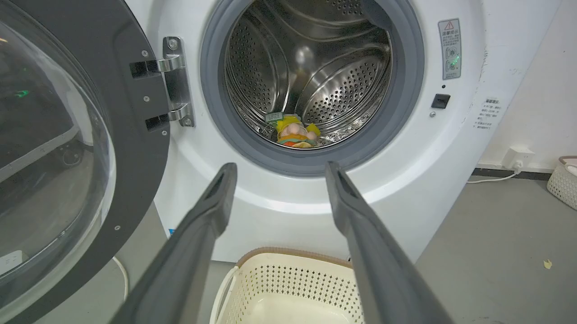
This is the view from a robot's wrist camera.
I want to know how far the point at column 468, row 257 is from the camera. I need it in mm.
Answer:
around 641 millimeters
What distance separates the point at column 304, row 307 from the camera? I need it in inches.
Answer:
around 20.0 inches
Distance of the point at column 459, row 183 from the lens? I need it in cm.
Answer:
around 38.6 centimeters
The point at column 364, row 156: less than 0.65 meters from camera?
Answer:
yes
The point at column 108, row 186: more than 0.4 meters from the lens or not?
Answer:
no
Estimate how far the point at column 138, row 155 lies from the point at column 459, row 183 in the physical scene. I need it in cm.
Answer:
around 53.0 centimeters
